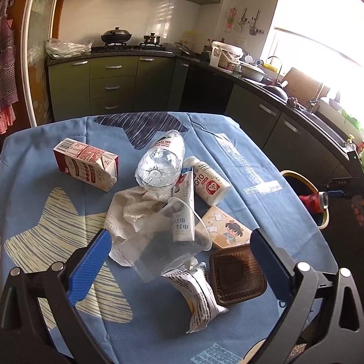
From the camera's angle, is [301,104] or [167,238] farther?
[301,104]

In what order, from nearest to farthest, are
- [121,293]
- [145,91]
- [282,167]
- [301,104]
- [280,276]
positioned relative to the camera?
1. [280,276]
2. [121,293]
3. [282,167]
4. [301,104]
5. [145,91]

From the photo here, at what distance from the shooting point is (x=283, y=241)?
0.253 m

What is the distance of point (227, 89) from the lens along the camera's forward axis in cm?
104.1

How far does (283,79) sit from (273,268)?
1.562 meters

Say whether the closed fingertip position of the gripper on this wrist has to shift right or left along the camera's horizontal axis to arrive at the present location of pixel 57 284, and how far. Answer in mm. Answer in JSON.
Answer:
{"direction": "left", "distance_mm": 52}

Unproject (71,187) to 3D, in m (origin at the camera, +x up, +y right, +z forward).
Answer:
(-0.008, -0.182, 0.244)

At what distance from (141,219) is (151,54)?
171.2 centimetres

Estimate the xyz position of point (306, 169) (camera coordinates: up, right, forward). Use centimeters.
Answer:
(6.5, 62.8, 69.8)

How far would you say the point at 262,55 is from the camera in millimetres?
1163

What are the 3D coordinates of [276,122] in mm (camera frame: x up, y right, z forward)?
(325, 516, 798)

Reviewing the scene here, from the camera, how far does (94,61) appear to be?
1118mm

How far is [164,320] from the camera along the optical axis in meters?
0.148

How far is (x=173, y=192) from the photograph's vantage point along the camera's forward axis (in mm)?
241

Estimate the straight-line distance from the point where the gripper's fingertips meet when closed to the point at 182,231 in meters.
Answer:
0.071

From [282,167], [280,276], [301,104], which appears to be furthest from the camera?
[301,104]

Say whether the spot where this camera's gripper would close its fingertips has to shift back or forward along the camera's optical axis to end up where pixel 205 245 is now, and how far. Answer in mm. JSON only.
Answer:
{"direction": "forward", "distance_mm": 65}

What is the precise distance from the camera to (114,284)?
166 millimetres

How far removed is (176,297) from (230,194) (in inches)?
7.79

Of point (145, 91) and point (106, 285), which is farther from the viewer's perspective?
point (145, 91)

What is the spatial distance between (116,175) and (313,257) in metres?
0.392

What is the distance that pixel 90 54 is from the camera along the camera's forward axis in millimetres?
1067

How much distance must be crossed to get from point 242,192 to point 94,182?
26.4cm

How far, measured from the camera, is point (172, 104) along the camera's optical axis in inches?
69.44

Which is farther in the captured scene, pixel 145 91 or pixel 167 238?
pixel 145 91

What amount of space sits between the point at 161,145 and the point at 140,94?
1.678 meters

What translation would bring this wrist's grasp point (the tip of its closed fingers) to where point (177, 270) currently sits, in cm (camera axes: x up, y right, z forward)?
(-6.3, -0.3, 4.5)
